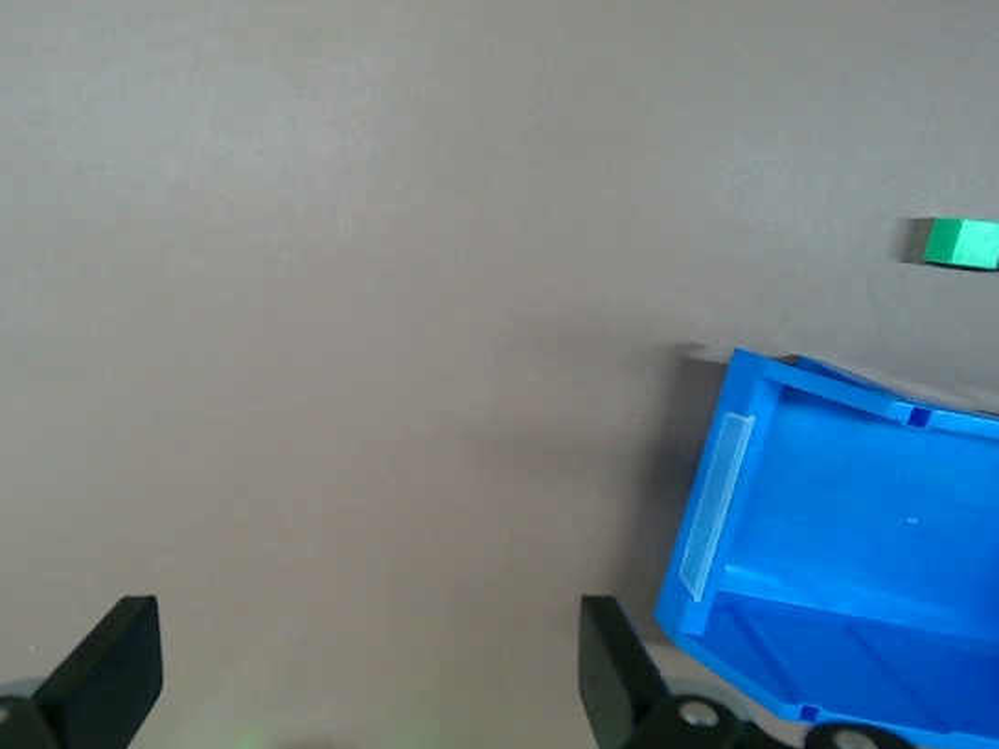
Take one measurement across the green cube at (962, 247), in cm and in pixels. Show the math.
True size ≈ 3.4 cm
Opposite edges: (961, 265), (964, 219)
Size in the image = √((964 - 961)² + (265 - 219)²) = 46 px
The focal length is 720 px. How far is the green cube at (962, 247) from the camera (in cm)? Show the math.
Depth = focal length · true size / size in the image = 720 · 3.4 / 46 = 53.2 cm
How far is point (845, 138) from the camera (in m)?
0.557
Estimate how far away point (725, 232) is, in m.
0.577
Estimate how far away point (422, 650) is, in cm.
67.2
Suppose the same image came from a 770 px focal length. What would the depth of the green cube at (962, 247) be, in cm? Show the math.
Depth = focal length · true size / size in the image = 770 · 3.4 / 46 = 56.9 cm
